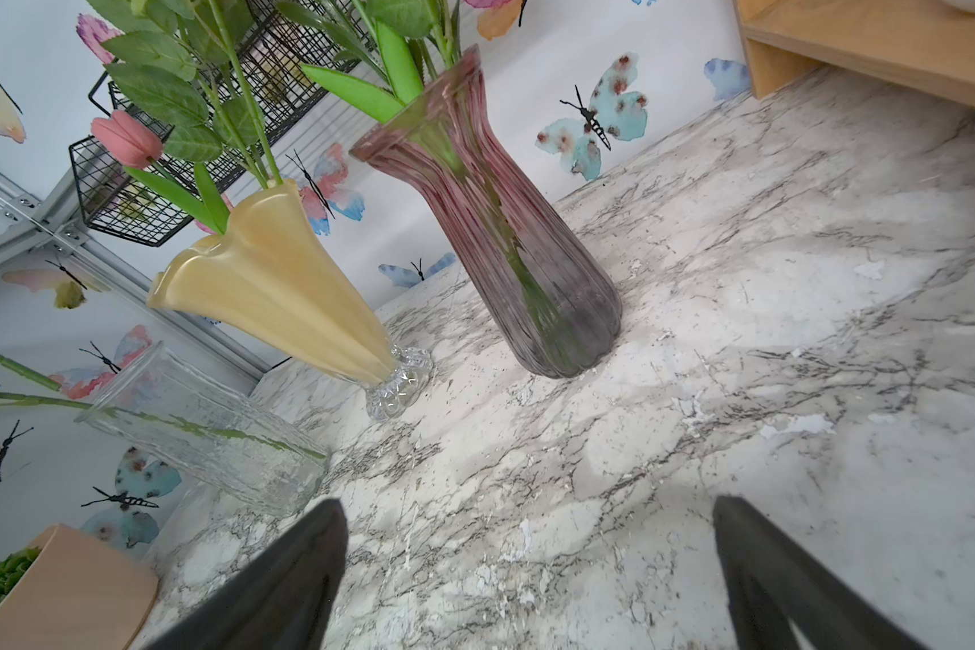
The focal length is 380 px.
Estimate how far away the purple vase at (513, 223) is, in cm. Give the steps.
Physical span ~ 20.4 cm
Opposite edges: (415, 101), (611, 344)
Span in pixels = sqrt((611 - 415)**2 + (344 - 101)**2) = 312 px
Depth = focal length * physical span / span in pixels = 380 * 20.4 / 312 = 24.8 cm
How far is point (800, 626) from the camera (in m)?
0.069
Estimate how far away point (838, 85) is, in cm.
36.6
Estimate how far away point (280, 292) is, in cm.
31.7
